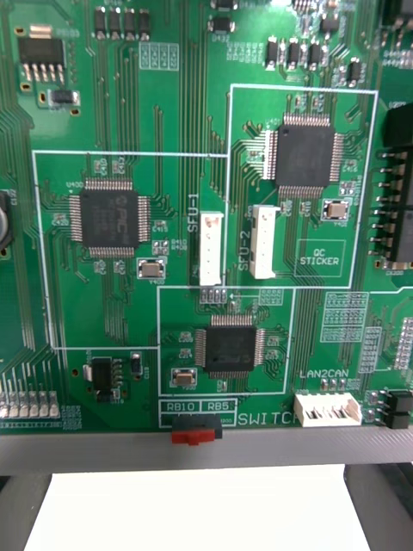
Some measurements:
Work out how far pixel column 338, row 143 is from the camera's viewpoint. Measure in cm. about 5.8 centimeters
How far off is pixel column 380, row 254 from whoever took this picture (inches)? about 2.5 inches
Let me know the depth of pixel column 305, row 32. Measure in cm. about 5.3 centimeters
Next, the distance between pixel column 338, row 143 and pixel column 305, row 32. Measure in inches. about 0.7 inches
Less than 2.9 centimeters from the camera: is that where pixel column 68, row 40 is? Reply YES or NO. NO
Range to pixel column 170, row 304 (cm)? about 6.4 centimeters
